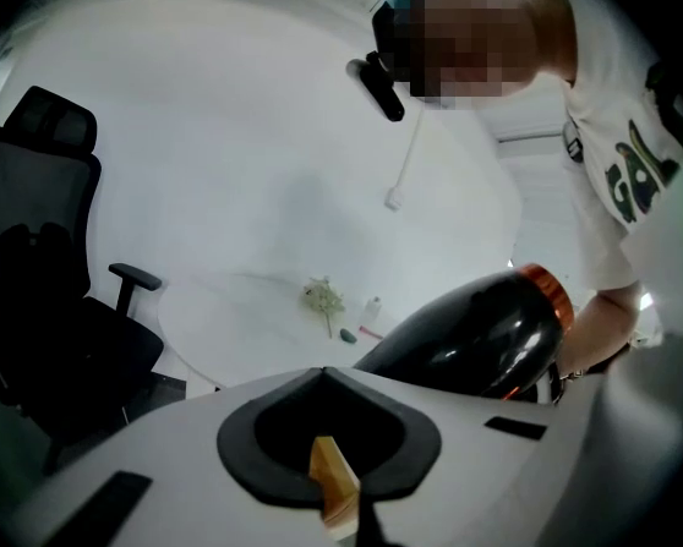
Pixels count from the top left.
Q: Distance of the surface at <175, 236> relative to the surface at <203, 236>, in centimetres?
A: approx. 12.0 cm
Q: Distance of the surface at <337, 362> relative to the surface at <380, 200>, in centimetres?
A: approx. 79.5 cm
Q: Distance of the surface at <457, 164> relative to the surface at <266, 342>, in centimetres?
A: approx. 149.5 cm
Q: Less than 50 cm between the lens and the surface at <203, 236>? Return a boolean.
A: false
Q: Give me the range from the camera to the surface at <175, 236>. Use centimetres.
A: approx. 56.2 cm
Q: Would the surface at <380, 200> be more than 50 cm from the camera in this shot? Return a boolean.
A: true
